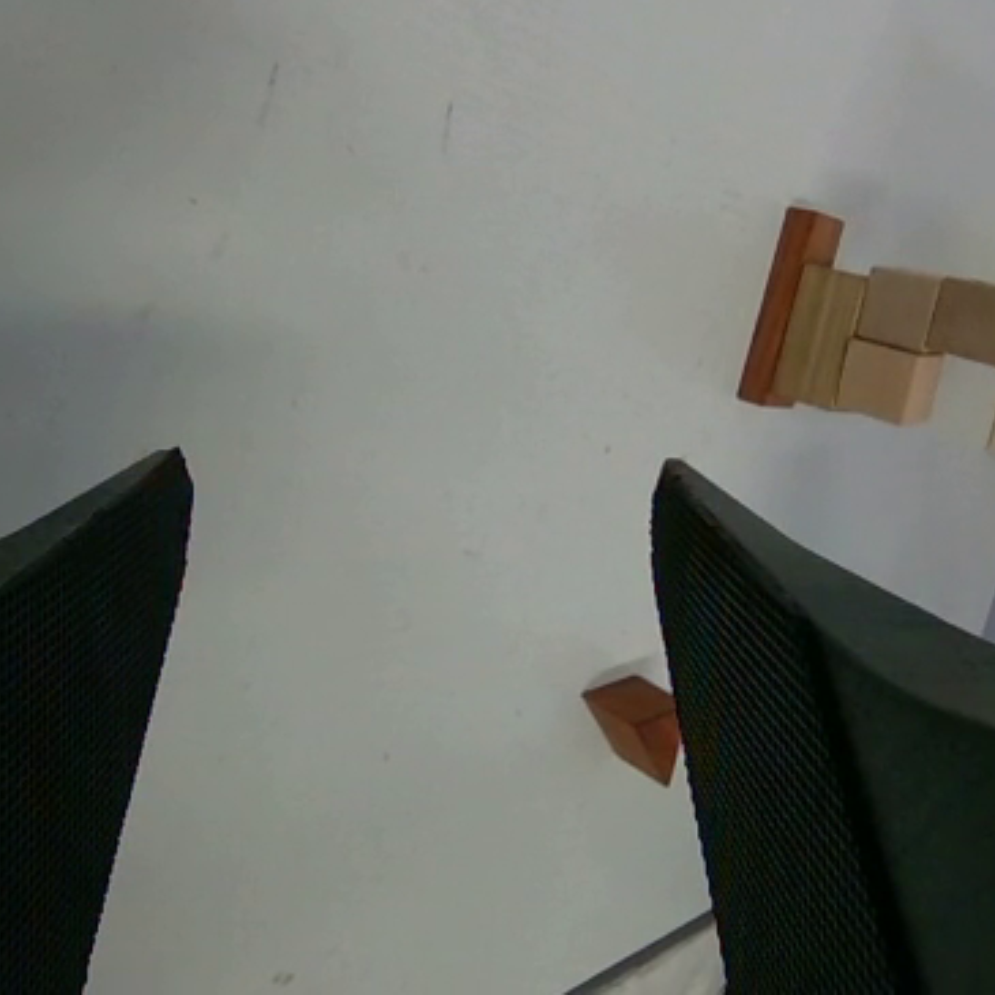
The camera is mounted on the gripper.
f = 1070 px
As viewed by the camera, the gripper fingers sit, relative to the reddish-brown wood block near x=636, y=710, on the left.
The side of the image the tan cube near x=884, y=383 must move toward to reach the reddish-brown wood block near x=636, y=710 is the left.
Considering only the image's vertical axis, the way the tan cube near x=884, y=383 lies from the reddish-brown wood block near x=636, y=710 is up.
